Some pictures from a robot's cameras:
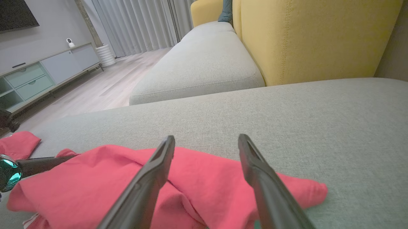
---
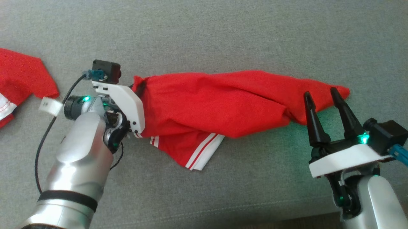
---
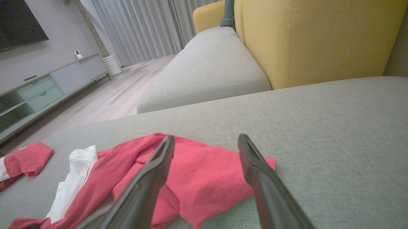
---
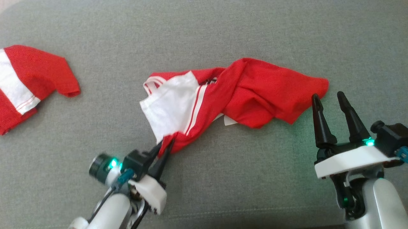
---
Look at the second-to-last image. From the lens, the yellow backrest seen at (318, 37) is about 401 mm away.
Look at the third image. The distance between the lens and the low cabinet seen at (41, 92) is 1802 mm.
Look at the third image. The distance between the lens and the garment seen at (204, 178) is 177 mm.
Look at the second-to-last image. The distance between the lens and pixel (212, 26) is 2416 mm.
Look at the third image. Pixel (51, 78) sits 1923 mm from the camera.
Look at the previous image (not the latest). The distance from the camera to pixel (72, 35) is 2618 mm.
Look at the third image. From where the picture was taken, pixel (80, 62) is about 2330 mm away.
